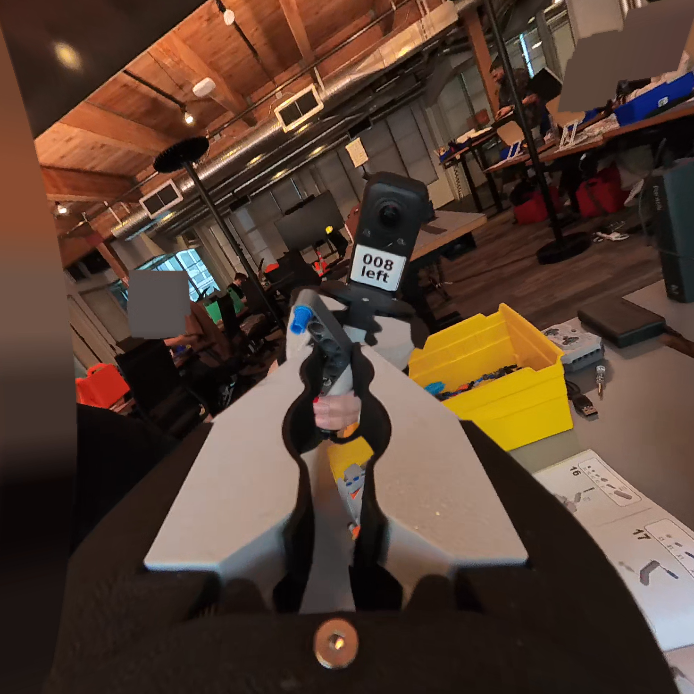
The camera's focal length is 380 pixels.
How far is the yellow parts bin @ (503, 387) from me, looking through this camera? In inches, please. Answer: The yellow parts bin @ (503, 387) sits about 15.8in away.
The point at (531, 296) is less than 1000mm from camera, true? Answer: no
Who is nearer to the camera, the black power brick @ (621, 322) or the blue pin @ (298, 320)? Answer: I'd say the blue pin.
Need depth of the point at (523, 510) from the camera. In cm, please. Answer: I'd estimate 7.0cm.
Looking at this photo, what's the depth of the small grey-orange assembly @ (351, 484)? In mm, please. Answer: It's roughly 334mm from the lens.
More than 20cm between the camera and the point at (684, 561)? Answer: yes
